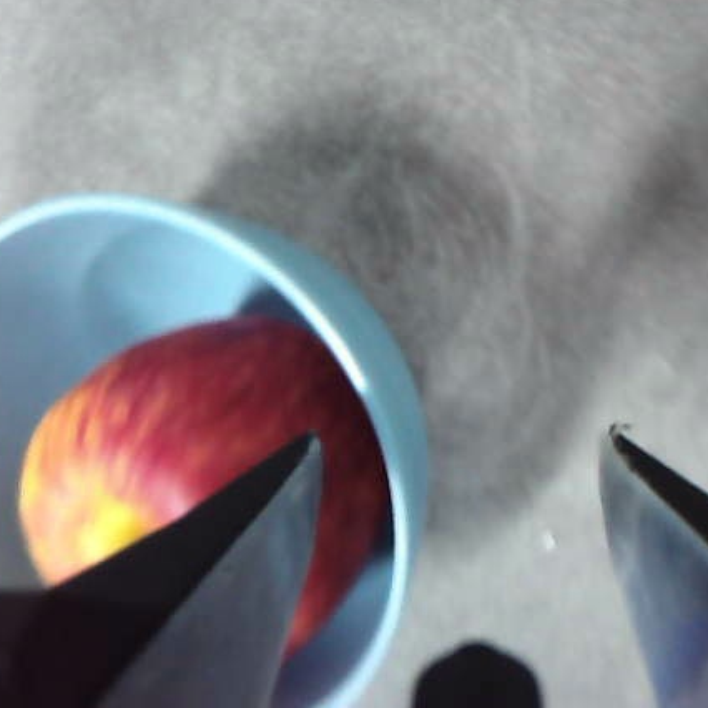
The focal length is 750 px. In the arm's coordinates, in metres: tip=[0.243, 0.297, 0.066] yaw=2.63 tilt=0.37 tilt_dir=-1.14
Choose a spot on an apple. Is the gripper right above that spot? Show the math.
Apple: at (172, 408)
Where the gripper would land: (531, 379)
Offset right in the picture ≈ -0.057 m
Offset up in the picture ≈ 0.005 m (measured in the arm's xy plane; from this camera angle, the point appears below the landing spot)
Picture right, in the arm's axes = (cos(yaw), sin(yaw)) = (cos(2.63), sin(2.63)) = (-0.872, 0.490)
Picture up, in the arm's axes = (-sin(yaw), cos(yaw)) = (-0.490, -0.872)
Move = offset right × picture right + offset up × picture up = -0.057 × (-0.872, 0.490) + 0.005 × (-0.490, -0.872) = (0.047, -0.032) m
Target = tip + move = (0.243, 0.297) + (0.047, -0.032) = (0.290, 0.265) m
Distance to move = √(0.047² + (-0.032)²) = 0.057 m
Lined up (within 0.02 m)? 0.057 ≥ 0.02, so no
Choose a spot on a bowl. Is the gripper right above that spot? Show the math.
Bowl: at (22, 293)
Where the gripper would land: (531, 379)
Offset right in the picture ≈ -0.116 m
Offset up in the picture ≈ 0.021 m
Picture right, in the arm's axes = (cos(yaw), sin(yaw)) = (cos(2.63), sin(2.63)) = (-0.872, 0.490)
Picture up, in the arm's axes = (-sin(yaw), cos(yaw)) = (-0.490, -0.872)
Move = offset right × picture right + offset up × picture up = -0.116 × (-0.872, 0.490) + 0.021 × (-0.490, -0.872) = (0.091, -0.075) m
Target = tip + move = (0.243, 0.297) + (0.091, -0.075) = (0.334, 0.222) m
Distance to move = √(0.091² + (-0.075)²) = 0.118 m
Lined up (within 0.02 m)? 0.118 ≥ 0.02, so no
